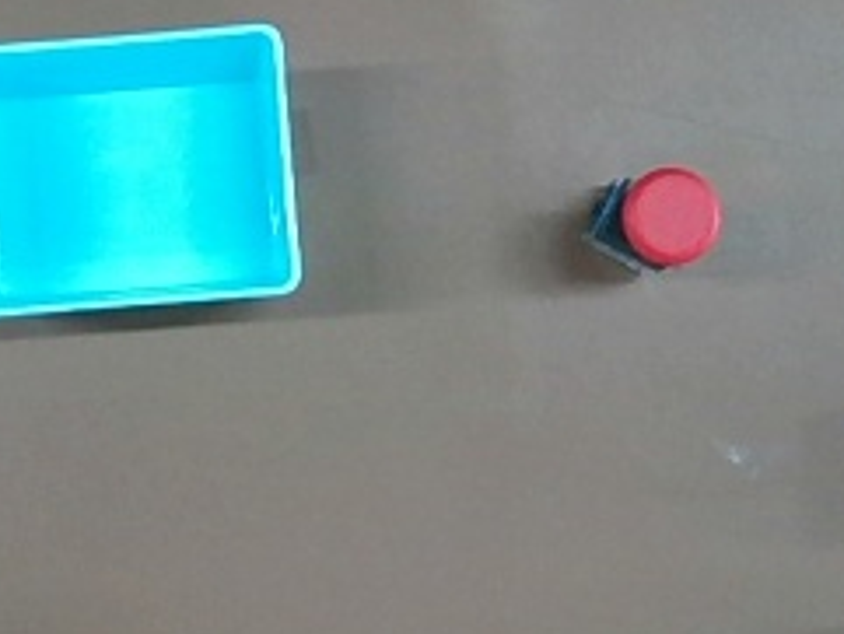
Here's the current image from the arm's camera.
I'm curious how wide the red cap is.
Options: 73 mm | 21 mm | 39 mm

39 mm

